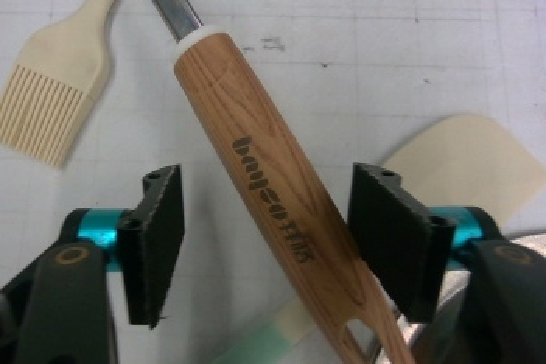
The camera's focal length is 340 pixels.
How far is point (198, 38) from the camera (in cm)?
9.9
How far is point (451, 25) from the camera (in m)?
0.13
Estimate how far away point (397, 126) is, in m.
0.12
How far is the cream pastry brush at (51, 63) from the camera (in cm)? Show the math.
Real size: about 3.3 cm
Edges: (22, 48), (103, 89)
Size in pixels = sqrt((103 - 22)^2 + (89 - 48)^2) = 91 px
Distance from the camera = focal length * real size / size in pixels = 340 * 3.3 / 91 = 12.3 cm
